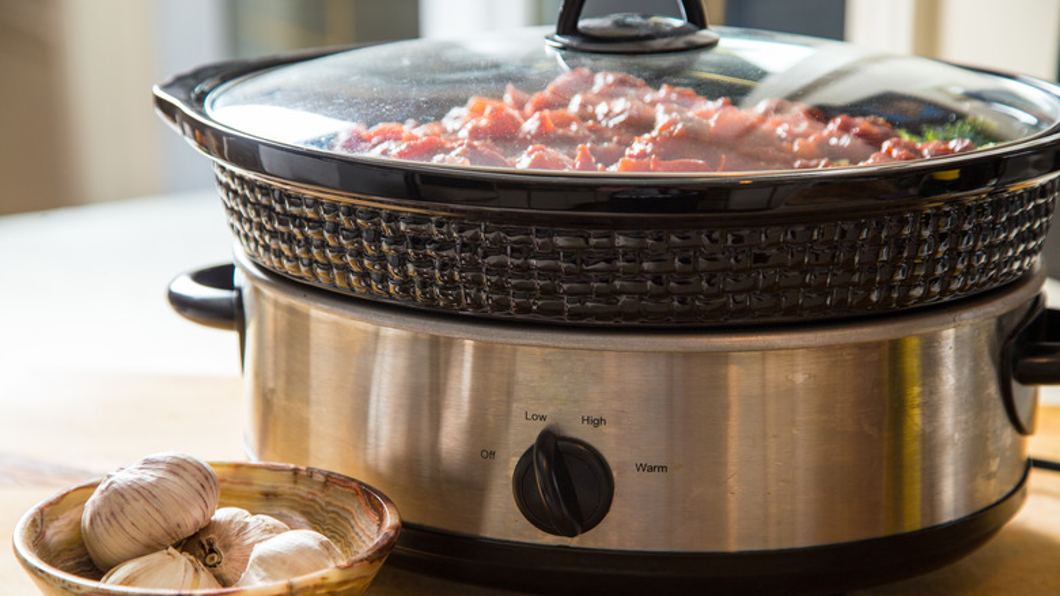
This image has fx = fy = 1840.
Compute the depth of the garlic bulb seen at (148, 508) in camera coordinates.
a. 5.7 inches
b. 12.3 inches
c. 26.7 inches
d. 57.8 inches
c.
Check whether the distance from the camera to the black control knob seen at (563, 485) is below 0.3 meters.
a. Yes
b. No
b.
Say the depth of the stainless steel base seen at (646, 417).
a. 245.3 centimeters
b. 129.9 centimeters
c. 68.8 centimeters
c.
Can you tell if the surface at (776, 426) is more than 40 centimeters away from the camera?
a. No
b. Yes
b.
